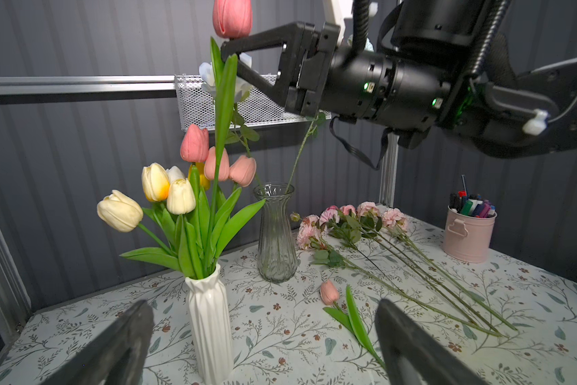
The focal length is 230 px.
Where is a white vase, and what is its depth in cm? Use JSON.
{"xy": [205, 297], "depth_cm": 31.9}
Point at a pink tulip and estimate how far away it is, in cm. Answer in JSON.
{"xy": [233, 7], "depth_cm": 20.5}
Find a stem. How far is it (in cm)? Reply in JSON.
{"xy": [409, 242], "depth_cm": 65.9}
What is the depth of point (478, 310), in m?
0.447
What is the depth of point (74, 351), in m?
0.425
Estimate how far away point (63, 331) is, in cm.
46.6
